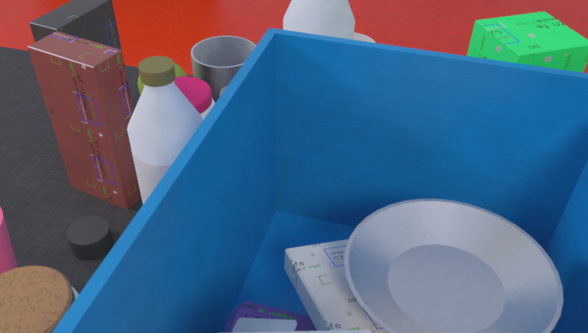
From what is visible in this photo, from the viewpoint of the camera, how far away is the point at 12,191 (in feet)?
2.155

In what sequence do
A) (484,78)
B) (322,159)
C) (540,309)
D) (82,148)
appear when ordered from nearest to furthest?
(540,309) < (484,78) < (322,159) < (82,148)

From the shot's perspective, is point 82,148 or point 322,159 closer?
point 322,159

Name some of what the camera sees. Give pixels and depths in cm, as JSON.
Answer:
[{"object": "box", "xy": [89, 114], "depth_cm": 56.3}, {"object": "plate", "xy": [451, 271], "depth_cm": 40.4}]

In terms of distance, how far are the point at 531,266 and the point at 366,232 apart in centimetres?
11.7

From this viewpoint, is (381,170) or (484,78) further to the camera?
(381,170)

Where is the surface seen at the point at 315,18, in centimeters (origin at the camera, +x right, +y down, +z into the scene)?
(2.2, -14.8, 56.1)

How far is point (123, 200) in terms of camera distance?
62.7 centimetres

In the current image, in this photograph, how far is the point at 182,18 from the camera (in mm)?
2394

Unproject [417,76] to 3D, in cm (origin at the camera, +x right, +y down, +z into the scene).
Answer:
(10.6, -7.7, 48.3)

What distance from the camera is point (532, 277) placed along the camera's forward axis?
1.268 feet

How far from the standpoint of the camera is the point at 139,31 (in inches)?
90.23

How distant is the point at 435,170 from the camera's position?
53.8 centimetres

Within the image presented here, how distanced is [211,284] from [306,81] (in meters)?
0.201

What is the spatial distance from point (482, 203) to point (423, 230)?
145 millimetres

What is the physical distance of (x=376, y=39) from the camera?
227.6 centimetres

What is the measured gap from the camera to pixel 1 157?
70.5 cm

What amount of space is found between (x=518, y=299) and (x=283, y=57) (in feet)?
0.914
